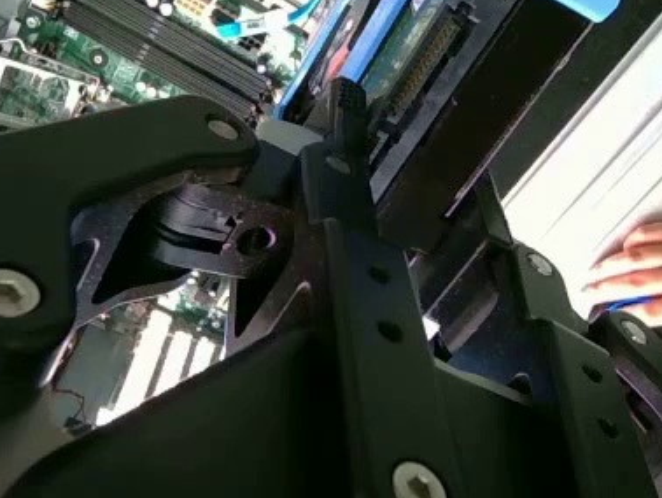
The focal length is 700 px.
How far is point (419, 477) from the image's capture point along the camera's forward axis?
0.07 metres

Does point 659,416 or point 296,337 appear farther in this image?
point 659,416

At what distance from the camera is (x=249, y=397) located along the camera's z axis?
0.08m

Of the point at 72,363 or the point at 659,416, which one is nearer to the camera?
the point at 659,416

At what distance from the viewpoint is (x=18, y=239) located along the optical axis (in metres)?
0.07

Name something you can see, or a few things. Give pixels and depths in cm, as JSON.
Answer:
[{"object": "disk", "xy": [407, 2], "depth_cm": 14.9}]

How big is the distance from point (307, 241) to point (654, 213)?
1.526 feet

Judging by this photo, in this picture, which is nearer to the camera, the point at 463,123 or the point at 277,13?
the point at 463,123

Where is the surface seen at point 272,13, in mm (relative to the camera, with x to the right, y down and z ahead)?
(-31, -126, 364)

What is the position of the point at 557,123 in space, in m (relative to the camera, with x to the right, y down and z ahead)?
(0.093, -0.051, 0.278)

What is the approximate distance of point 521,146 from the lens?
0.932ft

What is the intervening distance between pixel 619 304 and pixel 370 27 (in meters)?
0.41

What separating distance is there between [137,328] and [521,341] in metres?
0.45

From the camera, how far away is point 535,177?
0.49 m

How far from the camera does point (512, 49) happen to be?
123 millimetres

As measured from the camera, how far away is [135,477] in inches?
2.48

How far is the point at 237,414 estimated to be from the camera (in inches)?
2.87

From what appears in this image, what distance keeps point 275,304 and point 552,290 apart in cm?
5.0
